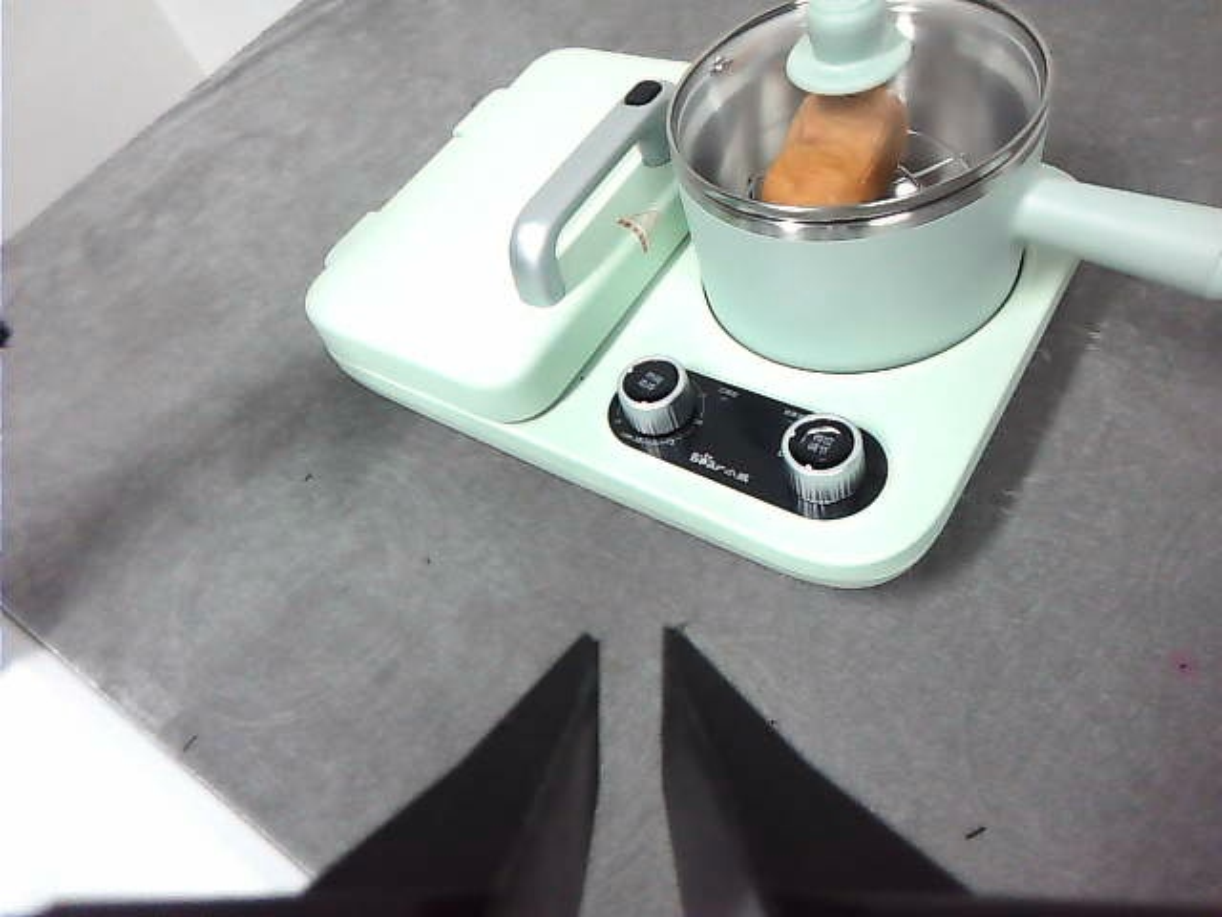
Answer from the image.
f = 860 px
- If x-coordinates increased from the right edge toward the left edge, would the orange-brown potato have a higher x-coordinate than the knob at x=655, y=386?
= no
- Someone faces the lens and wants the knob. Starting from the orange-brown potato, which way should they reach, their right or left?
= right
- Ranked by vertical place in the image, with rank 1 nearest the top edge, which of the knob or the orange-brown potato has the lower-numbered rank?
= the orange-brown potato
